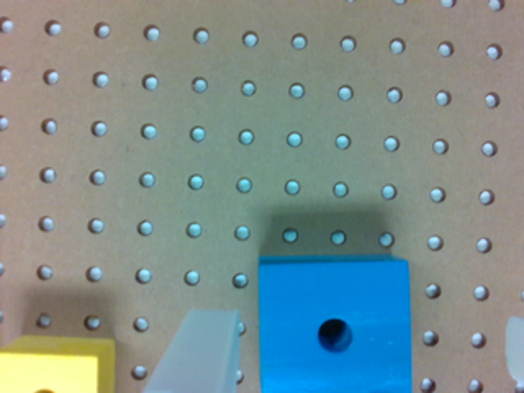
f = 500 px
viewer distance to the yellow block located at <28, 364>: 23 centimeters
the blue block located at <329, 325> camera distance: 26 centimeters
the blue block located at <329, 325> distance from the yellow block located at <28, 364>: 15 centimeters
